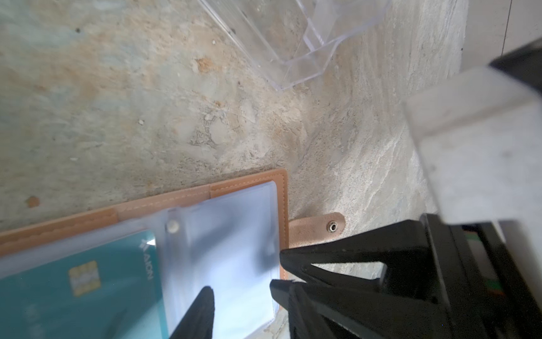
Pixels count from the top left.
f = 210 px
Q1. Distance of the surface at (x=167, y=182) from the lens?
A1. 9.9 centimeters

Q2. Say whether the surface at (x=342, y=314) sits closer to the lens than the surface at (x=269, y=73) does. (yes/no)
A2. Yes

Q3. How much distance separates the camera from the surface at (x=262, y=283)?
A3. 14.8 centimeters

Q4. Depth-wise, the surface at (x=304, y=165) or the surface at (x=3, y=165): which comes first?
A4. The surface at (x=3, y=165)

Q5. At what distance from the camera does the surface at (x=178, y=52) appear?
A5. 9.6 centimeters

